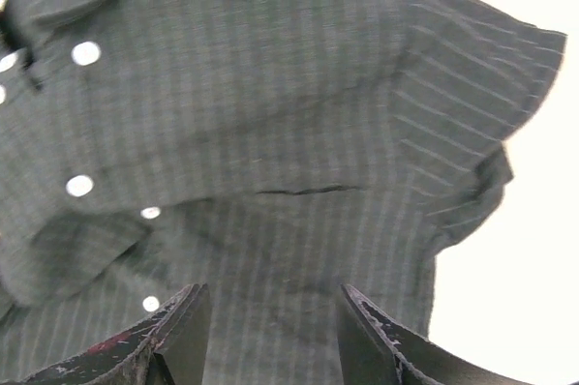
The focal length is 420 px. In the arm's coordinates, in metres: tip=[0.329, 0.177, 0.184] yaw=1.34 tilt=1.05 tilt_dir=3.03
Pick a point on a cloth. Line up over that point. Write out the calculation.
Cloth: at (257, 145)
Spot straight below the gripper: (316, 298)
Error right in the picture ≈ -0.029 m
Error up in the picture ≈ 0.092 m
Picture right, in the arm's axes = (cos(yaw), sin(yaw)) = (cos(1.34), sin(1.34)) = (0.229, 0.973)
Picture up, in the arm's axes = (-sin(yaw), cos(yaw)) = (-0.973, 0.229)
Move = error right × picture right + error up × picture up = -0.029 × (0.229, 0.973) + 0.092 × (-0.973, 0.229) = (-0.096, -0.007) m
Target = tip + move = (0.329, 0.177) + (-0.096, -0.007) = (0.233, 0.170) m
Length of the move = √((-0.096)² + (-0.007)²) = 0.096 m
Already lined up (within 0.02 m)? 0.096 ≥ 0.02, so no
